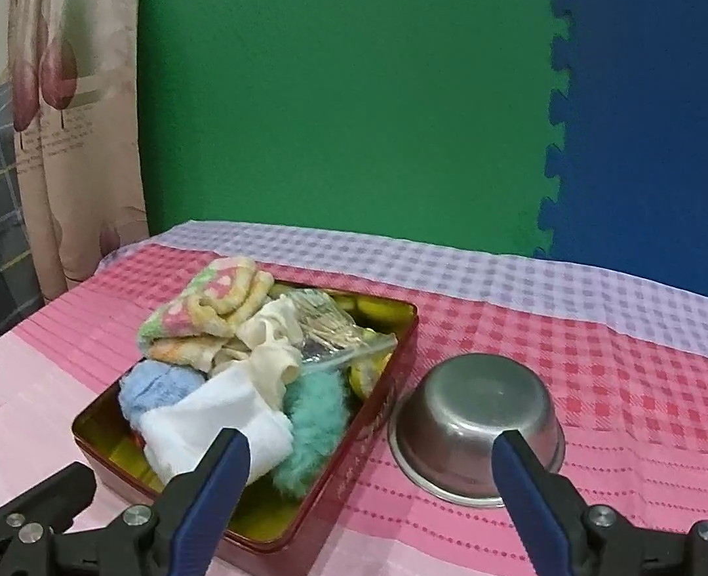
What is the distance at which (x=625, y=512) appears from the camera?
0.18 metres

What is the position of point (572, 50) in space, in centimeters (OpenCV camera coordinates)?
(27.8, -31.7, 40.1)

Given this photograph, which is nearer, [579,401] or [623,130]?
[579,401]

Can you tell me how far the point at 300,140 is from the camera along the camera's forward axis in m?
0.62

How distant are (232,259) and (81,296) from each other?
1.076 ft

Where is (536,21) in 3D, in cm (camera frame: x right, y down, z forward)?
(23.3, -35.7, 40.5)

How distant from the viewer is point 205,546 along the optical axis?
0.234ft

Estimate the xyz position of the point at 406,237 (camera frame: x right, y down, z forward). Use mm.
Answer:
(79, -77, 613)

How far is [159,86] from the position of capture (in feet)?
2.22

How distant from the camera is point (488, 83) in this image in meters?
0.47

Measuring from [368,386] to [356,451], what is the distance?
0.05 meters

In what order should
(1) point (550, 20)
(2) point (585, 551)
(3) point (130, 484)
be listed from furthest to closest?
(1) point (550, 20) → (3) point (130, 484) → (2) point (585, 551)

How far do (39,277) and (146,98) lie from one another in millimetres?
422

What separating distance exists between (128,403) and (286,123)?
0.52 metres

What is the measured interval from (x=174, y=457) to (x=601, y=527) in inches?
7.63

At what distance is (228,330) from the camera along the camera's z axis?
25.7 cm

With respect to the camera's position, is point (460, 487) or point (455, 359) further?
point (455, 359)

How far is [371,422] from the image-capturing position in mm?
238

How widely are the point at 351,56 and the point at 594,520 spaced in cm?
61.5

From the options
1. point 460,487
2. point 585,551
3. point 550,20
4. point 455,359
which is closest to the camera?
point 585,551

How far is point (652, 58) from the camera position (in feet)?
1.15

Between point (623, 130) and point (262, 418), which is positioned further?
point (623, 130)

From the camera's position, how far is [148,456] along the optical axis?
0.20 meters
